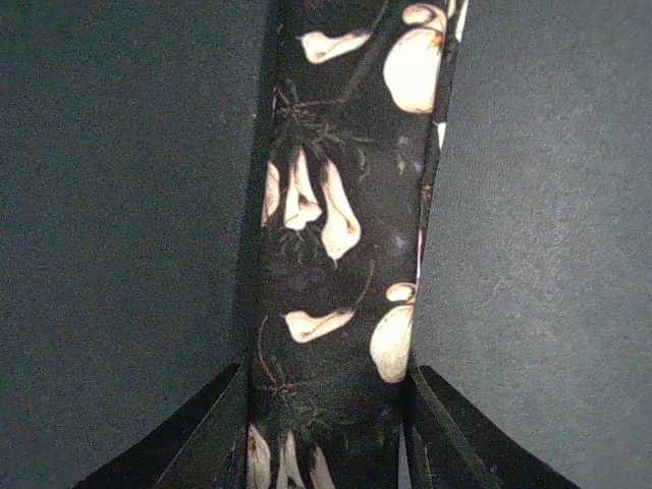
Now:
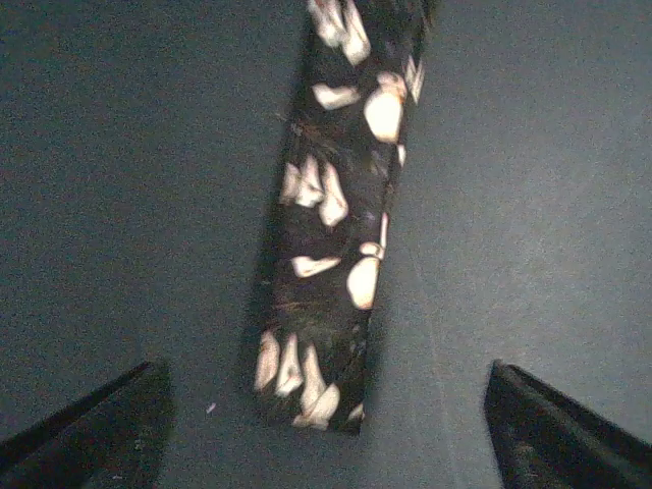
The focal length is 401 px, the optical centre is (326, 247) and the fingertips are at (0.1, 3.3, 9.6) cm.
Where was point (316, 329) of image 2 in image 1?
[324, 421]
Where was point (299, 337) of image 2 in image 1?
[300, 433]
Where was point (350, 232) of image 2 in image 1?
[370, 270]
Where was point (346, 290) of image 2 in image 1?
[368, 361]
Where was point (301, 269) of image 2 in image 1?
[296, 331]
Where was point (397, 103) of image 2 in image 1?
[434, 53]
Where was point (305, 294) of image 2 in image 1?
[304, 371]
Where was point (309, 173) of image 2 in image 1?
[300, 178]
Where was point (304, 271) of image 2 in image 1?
[301, 334]
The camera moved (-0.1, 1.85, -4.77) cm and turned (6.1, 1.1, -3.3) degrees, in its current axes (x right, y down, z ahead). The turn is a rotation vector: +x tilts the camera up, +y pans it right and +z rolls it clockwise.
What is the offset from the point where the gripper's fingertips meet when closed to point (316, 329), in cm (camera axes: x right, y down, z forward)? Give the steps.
Match in image 1: (324, 421)
Lens distortion: small
Without the rotation = (324, 421) rotated by (-6.1, -1.1, 3.3) degrees = (304, 474)
Parallax in y = 474 - 329 = 145 px
Pixels from centre = 474 - 247 = 227 px
Depth = (focal length * move down - pixels from centre * move ahead) / parallax = (401 * 1.85 - 227 * (-4.77)) / 145 = (741.85 - (-1082.79)) / 145 = 1824.64 / 145 = 12.6 cm
Right of the camera = (x - centre x) * depth / focal length = (316 - 326) * 12.6 / 401 = -0.3 cm
Down from the camera = (y - centre y) * depth / focal length = (329 - 247) * 12.6 / 401 = 2.6 cm
Offset = (right, down, depth) - fingertips = (-0.3, 2.6, 12.6) - (0.1, 3.3, 9.6) = (-0.4, -0.7, 3.0) cm
Is that point where the fingertips would close? no
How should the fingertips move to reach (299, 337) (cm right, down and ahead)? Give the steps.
Match in image 1: (300, 433)
Lens distortion: small
Without the rotation = (300, 433) rotated by (-6.1, -1.1, 3.3) degrees = (278, 486)
Parallax in y = 486 - 337 = 149 px
Pixels from centre = 486 - 247 = 239 px
Depth = (focal length * move down - pixels from centre * move ahead) / parallax = (401 * 1.85 - 239 * (-4.77)) / 149 = (741.85 - (-1140.03)) / 149 = 1881.88 / 149 = 12.6 cm
Right of the camera = (x - centre x) * depth / focal length = (299 - 326) * 12.6 / 401 = -0.8 cm
Down from the camera = (y - centre y) * depth / focal length = (337 - 247) * 12.6 / 401 = 2.8 cm
Offset = (right, down, depth) - fingertips = (-0.8, 2.8, 12.6) - (0.1, 3.3, 9.6) = (-0.9, -0.5, 3.0) cm
Is that point where the fingertips would close? no
